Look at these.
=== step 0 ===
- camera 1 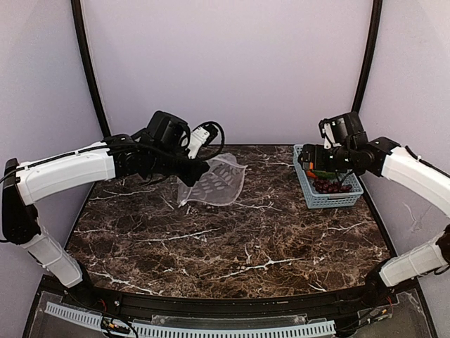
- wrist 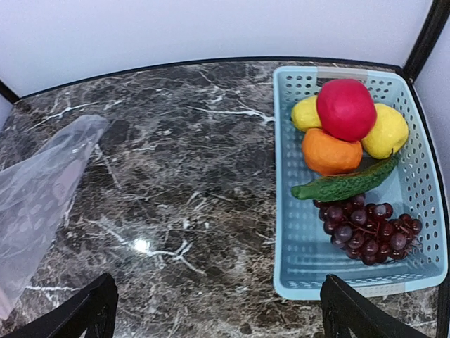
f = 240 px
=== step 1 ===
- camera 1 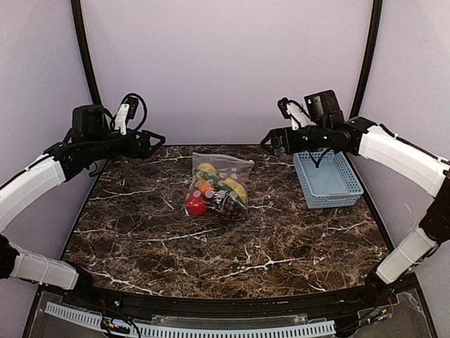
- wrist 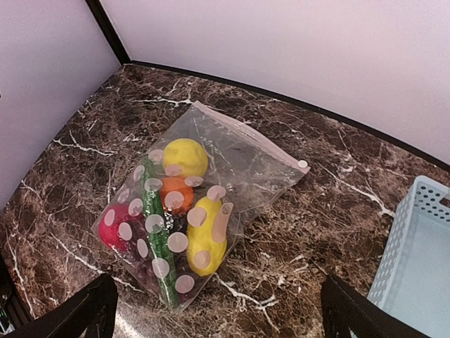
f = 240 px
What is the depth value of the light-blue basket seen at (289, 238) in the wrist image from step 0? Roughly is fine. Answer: About 300 mm
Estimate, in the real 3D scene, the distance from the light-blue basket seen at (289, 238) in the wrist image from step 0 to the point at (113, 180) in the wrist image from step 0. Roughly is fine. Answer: About 299 mm
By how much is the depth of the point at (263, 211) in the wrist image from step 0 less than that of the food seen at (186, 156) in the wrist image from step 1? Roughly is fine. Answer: 55 mm
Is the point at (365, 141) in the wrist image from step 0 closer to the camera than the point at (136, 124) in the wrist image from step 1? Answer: Yes
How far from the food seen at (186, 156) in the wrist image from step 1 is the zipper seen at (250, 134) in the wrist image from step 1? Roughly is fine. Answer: About 145 mm
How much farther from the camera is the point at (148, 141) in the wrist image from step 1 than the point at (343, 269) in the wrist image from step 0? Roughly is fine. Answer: 239 mm
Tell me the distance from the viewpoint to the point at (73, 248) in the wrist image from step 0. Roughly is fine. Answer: About 352 mm
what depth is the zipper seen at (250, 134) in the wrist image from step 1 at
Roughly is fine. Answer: About 460 mm
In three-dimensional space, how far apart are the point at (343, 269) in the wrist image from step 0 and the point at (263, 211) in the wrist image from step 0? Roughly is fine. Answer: About 138 mm
